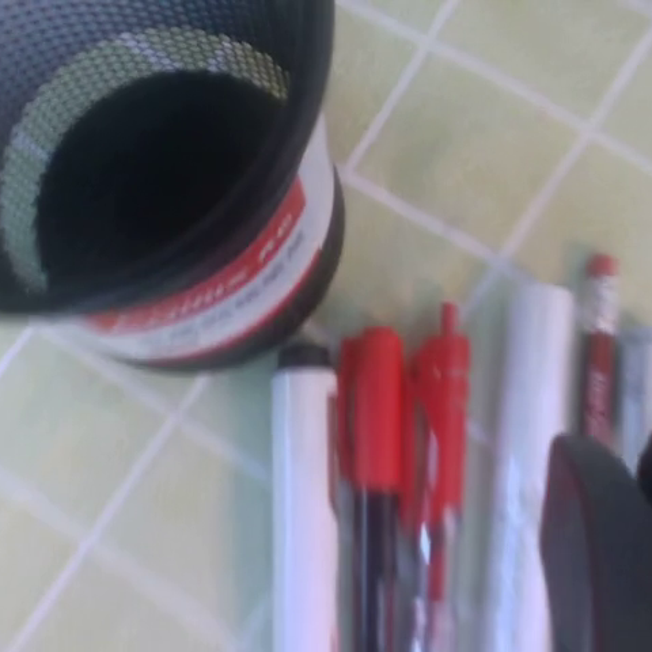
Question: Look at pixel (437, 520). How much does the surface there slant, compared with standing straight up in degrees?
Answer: 83°

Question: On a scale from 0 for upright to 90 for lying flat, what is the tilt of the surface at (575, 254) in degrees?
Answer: 90°

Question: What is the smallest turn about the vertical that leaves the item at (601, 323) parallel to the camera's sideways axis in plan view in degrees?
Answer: 84°

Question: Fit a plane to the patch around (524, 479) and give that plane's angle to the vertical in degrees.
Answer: 88°

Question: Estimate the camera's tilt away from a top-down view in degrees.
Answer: 10°

